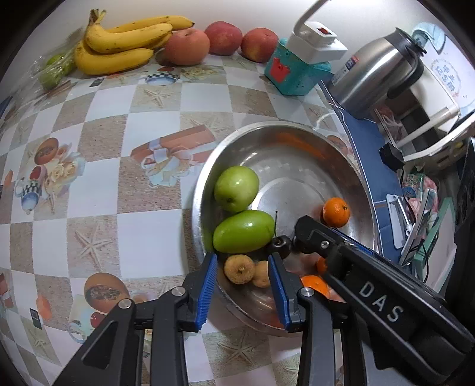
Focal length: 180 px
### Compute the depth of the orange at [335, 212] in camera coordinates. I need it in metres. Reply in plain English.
Along the camera's viewing axis, the orange at [335, 212] is 0.192 metres out.

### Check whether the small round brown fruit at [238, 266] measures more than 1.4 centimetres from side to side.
Yes.

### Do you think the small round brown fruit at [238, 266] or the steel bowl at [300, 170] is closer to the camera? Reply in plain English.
Weighing the small round brown fruit at [238, 266] against the steel bowl at [300, 170] for camera distance, the nearer is the small round brown fruit.

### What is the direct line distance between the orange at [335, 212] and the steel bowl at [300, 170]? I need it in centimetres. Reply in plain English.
distance from the orange at [335, 212] to the steel bowl at [300, 170] is roughly 7.0 centimetres

